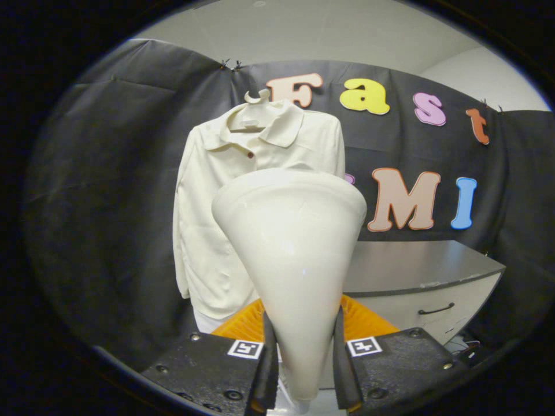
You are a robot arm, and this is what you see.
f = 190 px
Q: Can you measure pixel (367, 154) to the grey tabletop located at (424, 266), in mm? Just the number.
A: 536
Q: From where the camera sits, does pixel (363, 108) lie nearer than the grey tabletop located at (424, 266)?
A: no
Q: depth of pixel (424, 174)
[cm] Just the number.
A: 60.8
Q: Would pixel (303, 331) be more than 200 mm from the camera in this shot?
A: no
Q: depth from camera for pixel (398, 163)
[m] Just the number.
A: 0.637
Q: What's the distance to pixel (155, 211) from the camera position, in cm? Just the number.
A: 57.4
